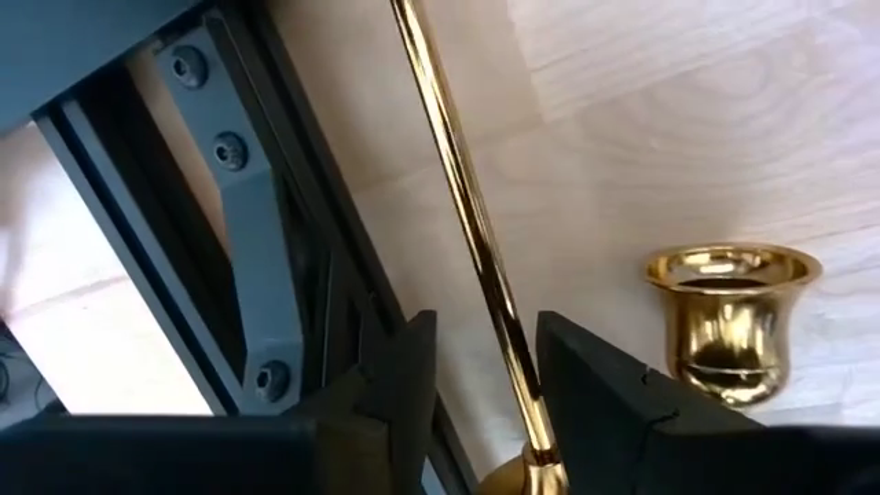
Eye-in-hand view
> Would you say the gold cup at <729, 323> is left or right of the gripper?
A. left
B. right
B. right
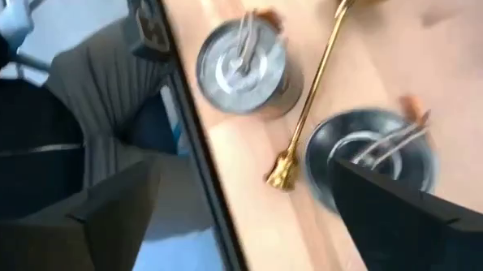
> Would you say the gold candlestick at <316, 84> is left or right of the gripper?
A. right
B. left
A. right
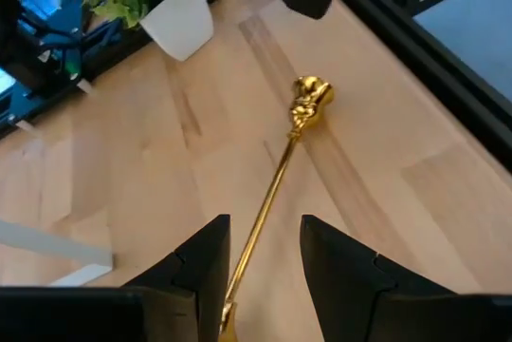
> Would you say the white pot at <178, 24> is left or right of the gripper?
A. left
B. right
A. left
